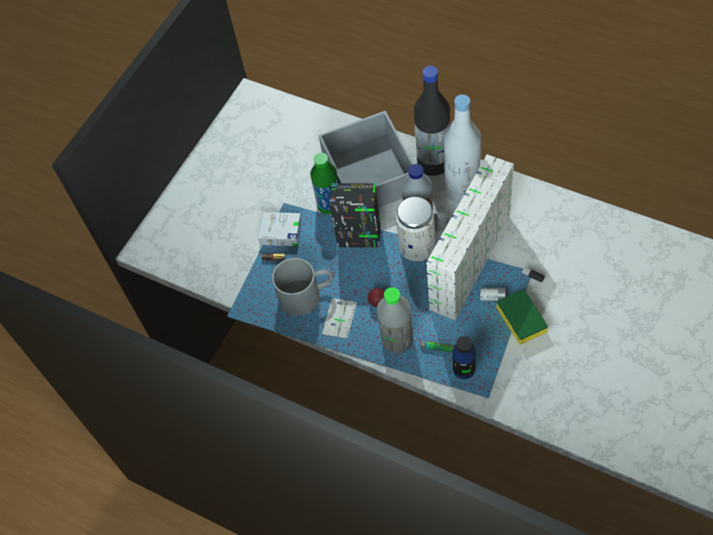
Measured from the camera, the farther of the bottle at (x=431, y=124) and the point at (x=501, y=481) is the point at (x=501, y=481).
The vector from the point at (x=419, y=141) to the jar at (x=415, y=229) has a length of 0.24 m.
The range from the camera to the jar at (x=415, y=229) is 2.08 m.
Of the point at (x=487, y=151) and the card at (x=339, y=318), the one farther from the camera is the point at (x=487, y=151).
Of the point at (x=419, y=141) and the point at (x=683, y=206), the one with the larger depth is the point at (x=683, y=206).
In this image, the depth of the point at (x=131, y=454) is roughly 2.45 m.
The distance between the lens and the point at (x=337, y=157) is 2.35 m.
